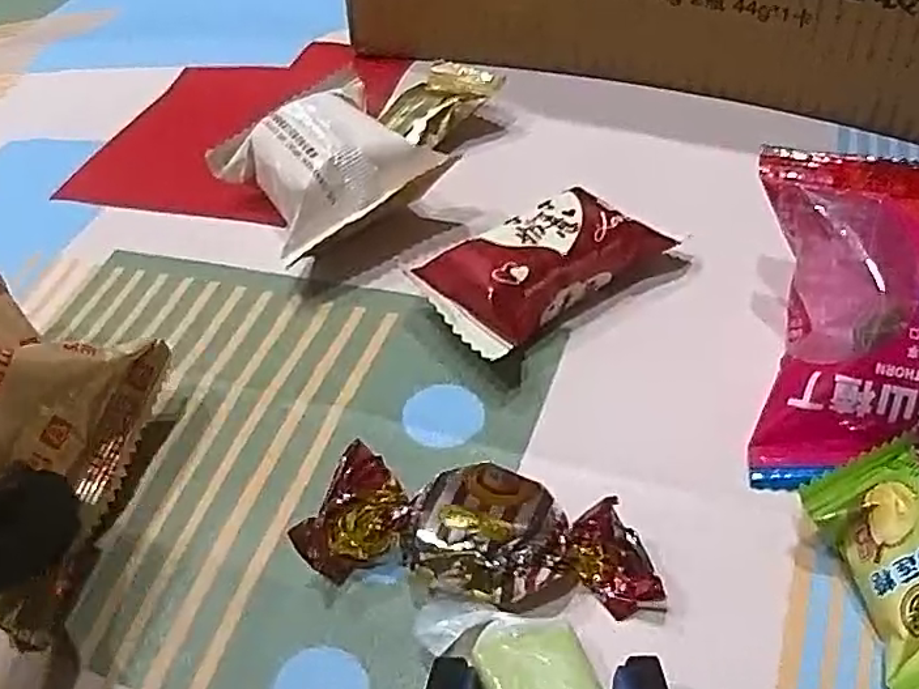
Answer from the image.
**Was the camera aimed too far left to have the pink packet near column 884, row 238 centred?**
yes

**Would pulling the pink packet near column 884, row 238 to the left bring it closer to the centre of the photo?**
yes

